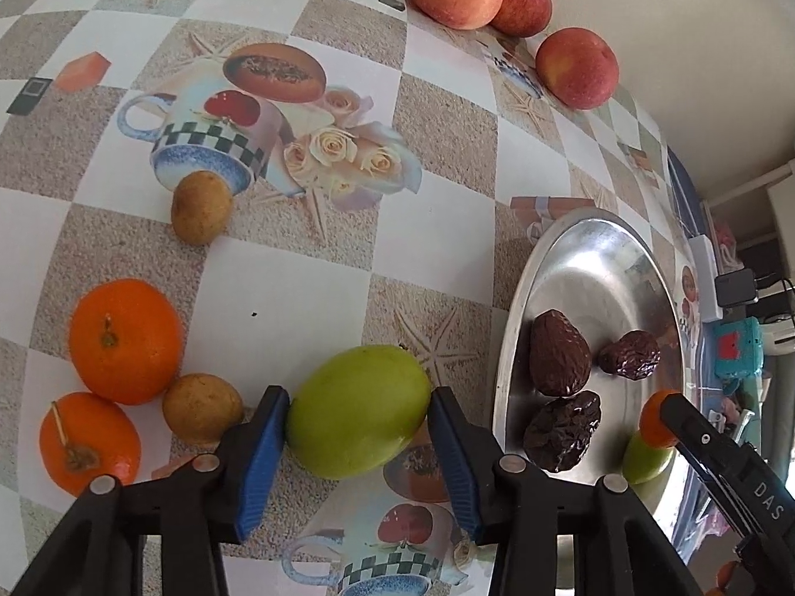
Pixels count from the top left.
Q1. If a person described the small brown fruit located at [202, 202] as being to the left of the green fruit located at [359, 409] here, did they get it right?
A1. yes

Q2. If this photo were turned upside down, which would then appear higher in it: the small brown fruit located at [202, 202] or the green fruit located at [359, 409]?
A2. the green fruit

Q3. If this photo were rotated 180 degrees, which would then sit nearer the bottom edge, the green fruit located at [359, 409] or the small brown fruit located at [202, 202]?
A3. the small brown fruit

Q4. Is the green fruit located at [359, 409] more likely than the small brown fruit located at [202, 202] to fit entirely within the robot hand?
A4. no

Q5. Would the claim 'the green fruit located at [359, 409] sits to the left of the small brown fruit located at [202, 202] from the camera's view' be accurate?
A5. no

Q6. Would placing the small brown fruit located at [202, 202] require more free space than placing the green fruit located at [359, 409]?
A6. no

